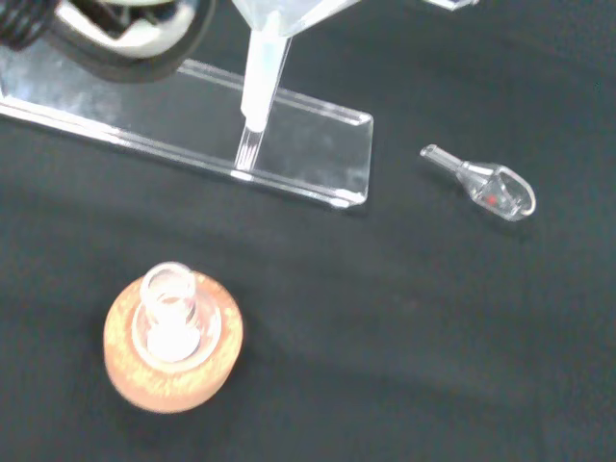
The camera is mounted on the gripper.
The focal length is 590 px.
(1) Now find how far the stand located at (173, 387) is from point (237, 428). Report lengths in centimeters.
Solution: About 5.6 centimeters.
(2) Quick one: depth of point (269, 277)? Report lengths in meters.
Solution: About 0.416 meters.
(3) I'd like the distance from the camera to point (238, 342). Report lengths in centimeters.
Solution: About 34.8 centimeters.
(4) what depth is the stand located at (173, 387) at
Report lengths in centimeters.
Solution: About 32.5 centimeters.
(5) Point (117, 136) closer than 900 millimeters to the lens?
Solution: Yes.
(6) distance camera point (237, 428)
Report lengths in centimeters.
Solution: About 35.7 centimeters.
